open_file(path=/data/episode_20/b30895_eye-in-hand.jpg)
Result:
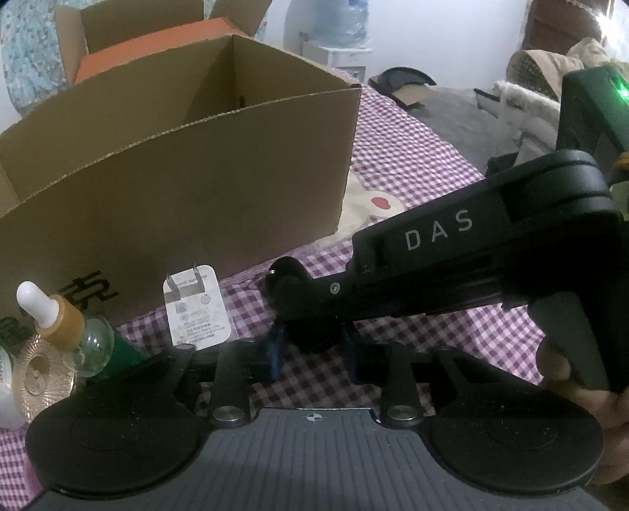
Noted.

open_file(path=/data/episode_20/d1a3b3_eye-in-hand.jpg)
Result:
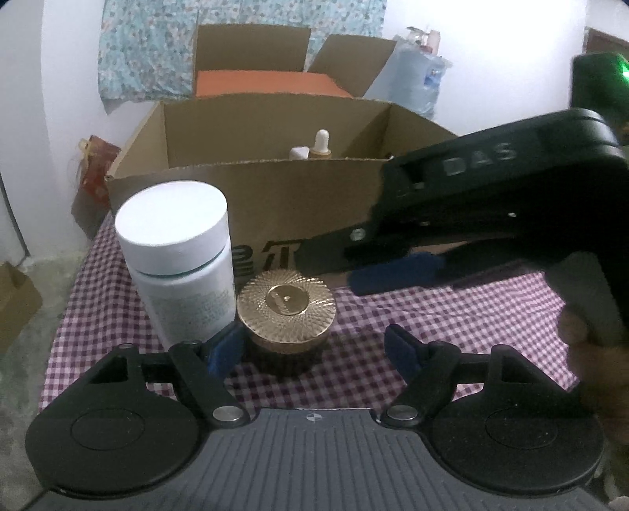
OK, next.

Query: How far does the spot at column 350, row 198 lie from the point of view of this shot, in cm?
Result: ~17.5 cm
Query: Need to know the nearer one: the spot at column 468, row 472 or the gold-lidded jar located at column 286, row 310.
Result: the spot at column 468, row 472
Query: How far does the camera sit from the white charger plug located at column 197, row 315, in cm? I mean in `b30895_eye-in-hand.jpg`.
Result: ~12.0 cm
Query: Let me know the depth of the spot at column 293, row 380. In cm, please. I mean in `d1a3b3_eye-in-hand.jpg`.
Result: ~16.8 cm
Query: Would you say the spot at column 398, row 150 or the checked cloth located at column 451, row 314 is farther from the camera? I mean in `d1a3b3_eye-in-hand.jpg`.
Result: the spot at column 398, row 150
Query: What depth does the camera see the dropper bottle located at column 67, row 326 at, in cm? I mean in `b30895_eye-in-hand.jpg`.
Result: ~8.2 cm
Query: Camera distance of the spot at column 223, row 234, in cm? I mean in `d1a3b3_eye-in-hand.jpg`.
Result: ~11.8 cm
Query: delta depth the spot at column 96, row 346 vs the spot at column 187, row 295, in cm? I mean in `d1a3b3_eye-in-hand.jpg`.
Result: ~4.3 cm
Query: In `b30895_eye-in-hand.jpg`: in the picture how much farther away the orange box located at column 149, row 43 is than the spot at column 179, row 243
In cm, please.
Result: ~32.0 cm
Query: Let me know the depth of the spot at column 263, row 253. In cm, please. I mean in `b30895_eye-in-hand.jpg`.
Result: ~18.4 cm
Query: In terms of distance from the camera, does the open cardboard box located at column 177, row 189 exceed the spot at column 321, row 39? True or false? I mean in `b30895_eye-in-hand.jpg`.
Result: false
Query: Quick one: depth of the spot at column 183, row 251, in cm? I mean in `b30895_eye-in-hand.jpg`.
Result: ~14.5 cm
